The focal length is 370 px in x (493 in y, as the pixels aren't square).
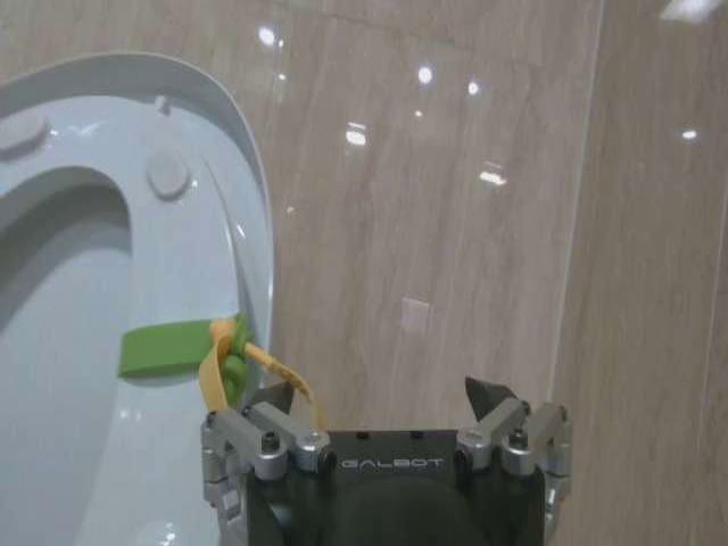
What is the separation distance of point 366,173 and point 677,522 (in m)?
0.468

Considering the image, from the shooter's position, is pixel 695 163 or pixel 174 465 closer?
pixel 174 465

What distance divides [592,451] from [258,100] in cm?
59.5

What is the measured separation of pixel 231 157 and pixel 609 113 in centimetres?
50.3

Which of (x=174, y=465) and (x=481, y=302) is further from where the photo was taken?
(x=481, y=302)

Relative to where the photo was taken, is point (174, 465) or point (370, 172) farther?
point (370, 172)

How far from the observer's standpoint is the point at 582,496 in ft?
1.331

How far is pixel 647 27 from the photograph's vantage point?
460mm

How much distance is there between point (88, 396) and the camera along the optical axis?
0.891ft

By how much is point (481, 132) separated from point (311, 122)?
10.67 inches

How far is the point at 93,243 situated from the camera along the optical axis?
305 millimetres

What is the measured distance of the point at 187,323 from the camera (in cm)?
23.2

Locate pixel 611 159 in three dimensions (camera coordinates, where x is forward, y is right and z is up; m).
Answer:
(0.482, 0.323, 0.114)

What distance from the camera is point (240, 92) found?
2.011ft

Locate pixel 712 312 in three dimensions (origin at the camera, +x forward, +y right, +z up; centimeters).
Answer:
(28.9, 27.4, -2.2)

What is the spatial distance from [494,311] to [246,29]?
530 millimetres

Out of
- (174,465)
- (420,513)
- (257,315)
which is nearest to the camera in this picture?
(420,513)

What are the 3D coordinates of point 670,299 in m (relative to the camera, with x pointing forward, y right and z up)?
(0.334, 0.279, -0.017)

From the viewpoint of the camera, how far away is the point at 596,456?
39.6 cm

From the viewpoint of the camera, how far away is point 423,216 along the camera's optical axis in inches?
22.47

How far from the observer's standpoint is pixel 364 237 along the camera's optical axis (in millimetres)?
575

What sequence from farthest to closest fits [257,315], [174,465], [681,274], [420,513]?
[681,274] > [257,315] > [174,465] > [420,513]

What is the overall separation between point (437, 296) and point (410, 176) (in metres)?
0.146
